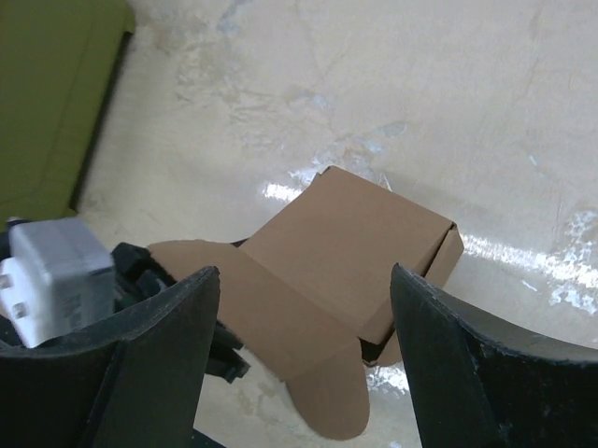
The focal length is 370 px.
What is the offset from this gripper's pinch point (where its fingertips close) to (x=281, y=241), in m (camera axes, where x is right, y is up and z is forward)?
(-0.015, 0.010, 0.099)

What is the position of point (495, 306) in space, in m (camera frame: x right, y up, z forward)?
(0.147, -0.060, 0.283)

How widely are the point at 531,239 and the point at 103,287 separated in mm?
289

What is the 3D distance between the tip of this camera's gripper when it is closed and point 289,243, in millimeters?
98

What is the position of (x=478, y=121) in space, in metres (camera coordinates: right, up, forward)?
(0.145, 0.091, 0.306)

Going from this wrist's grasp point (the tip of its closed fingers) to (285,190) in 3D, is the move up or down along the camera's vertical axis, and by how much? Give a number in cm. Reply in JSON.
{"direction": "up", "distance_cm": 5.6}

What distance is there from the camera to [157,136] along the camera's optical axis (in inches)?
16.75

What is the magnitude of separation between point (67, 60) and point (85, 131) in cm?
7.8

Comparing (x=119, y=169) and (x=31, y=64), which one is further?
(x=119, y=169)

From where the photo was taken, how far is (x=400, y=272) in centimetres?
13.7

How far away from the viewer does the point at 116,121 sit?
452mm

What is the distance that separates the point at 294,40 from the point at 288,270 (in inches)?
10.47

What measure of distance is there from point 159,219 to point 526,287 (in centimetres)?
36.1

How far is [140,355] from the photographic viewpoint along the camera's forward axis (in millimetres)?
80

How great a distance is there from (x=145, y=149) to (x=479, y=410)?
17.34 inches

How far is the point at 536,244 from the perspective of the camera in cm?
27.9

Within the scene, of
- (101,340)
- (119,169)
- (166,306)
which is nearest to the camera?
(101,340)

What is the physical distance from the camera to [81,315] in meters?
0.137

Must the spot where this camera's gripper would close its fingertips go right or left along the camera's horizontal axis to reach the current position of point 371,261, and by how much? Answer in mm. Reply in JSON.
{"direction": "right", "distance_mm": 41}

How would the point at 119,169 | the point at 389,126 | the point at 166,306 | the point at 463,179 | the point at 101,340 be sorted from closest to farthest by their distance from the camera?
the point at 101,340, the point at 166,306, the point at 463,179, the point at 389,126, the point at 119,169

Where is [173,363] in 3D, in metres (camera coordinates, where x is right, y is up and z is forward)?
(-0.036, -0.036, 0.100)

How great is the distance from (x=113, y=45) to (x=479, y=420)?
0.517m

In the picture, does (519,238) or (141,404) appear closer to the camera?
(141,404)

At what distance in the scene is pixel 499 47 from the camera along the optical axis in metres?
0.308

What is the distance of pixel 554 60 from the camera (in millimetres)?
292

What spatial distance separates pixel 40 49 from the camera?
1.175 feet

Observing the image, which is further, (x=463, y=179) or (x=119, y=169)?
(x=119, y=169)
